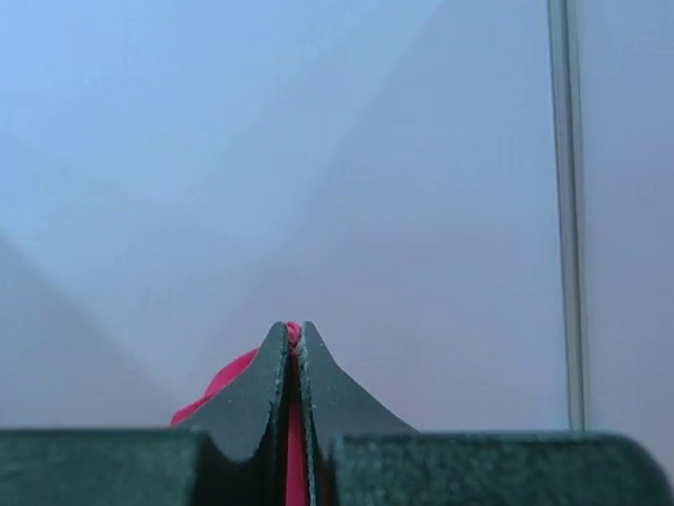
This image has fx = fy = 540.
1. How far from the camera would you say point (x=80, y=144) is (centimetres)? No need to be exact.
87 cm
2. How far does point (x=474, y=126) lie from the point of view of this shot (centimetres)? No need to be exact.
83 cm
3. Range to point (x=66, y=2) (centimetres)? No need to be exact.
80 cm
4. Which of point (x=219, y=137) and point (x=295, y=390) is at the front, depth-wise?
point (x=295, y=390)
